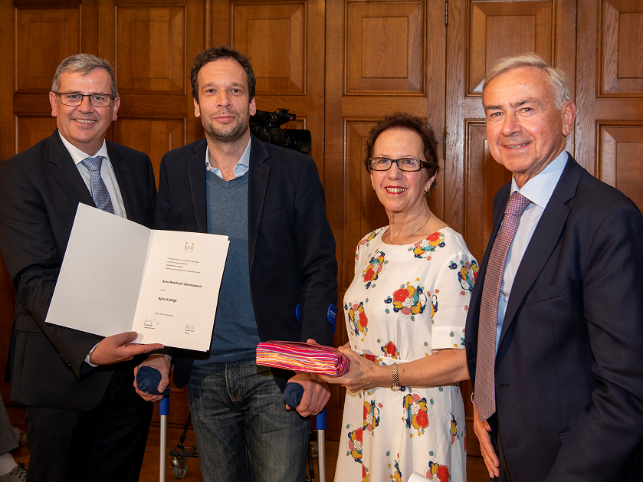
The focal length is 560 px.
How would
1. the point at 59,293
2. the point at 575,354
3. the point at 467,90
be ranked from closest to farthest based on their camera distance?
the point at 575,354, the point at 59,293, the point at 467,90

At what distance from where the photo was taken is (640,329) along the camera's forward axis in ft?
3.74

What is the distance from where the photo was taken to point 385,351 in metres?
1.70

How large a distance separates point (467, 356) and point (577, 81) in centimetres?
264

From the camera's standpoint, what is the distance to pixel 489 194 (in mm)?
3597

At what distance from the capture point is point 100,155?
6.66ft

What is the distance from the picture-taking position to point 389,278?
1.72m

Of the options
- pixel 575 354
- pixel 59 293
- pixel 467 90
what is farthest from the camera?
pixel 467 90

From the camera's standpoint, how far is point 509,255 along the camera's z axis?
141 cm

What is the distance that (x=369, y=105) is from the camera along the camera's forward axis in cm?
366

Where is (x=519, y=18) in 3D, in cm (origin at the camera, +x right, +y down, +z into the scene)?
(124, -139, 350)

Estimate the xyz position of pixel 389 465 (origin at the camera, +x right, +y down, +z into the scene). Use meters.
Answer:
(0.20, 0.67, 1.66)

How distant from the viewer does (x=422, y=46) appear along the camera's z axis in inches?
141

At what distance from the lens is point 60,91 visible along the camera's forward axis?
1949 mm

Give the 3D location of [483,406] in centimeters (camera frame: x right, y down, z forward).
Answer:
(42, 42, 143)

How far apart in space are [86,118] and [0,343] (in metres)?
2.96

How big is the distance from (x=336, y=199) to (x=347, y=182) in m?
0.13

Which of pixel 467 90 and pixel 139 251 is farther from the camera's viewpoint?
pixel 467 90

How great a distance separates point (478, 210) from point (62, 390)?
8.74 ft

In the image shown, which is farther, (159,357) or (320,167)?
(320,167)

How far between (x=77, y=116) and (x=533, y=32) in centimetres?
281

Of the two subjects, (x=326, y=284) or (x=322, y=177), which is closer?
(x=326, y=284)

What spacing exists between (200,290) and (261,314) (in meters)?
0.21
